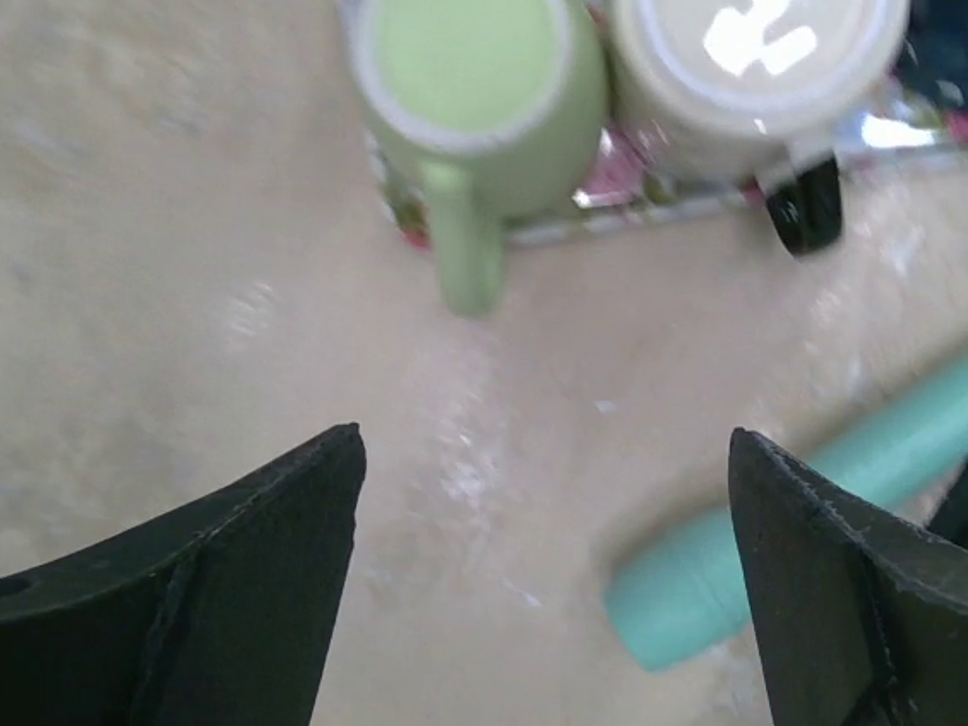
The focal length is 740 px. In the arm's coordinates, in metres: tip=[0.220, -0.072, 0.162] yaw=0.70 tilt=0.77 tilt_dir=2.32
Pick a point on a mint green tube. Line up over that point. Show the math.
Mint green tube: pixel (677, 605)
Where the gripper would land: (579, 358)
Gap right in the image ≈ 0.039 m
Gap up in the image ≈ -0.086 m
Image right, in the arm's axes = (cos(yaw), sin(yaw)) = (cos(0.70), sin(0.70)) = (0.765, 0.644)
Image up, in the arm's axes = (-sin(yaw), cos(yaw)) = (-0.644, 0.765)
Move = gap right × image right + gap up × image up = 0.039 × (0.765, 0.644) + (-0.086) × (-0.644, 0.765) = (0.085, -0.041) m
Goal = tip + move = (0.220, -0.072) + (0.085, -0.041) = (0.305, -0.113) m
Distance to move = √(0.085² + (-0.041)²) = 0.094 m
Lined up to begin with (within 0.02 m)? 0.094 ≥ 0.02, so no
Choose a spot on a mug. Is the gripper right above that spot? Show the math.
Mug: pixel (475, 40)
Where the gripper would land: (579, 358)
Gap right in the image ≈ -0.023 m
Gap up in the image ≈ 0.095 m
Image right, in the arm's axes = (cos(yaw), sin(yaw)) = (cos(0.70), sin(0.70)) = (0.765, 0.644)
Image up, in the arm's axes = (-sin(yaw), cos(yaw)) = (-0.644, 0.765)
Move = gap right × image right + gap up × image up = -0.023 × (0.765, 0.644) + 0.095 × (-0.644, 0.765) = (-0.079, 0.058) m
Goal = tip + move = (0.220, -0.072) + (-0.079, 0.058) = (0.141, -0.014) m
Distance to move = √((-0.079)² + 0.058²) = 0.098 m
Lined up (within 0.02 m)? 0.098 ≥ 0.02, so no
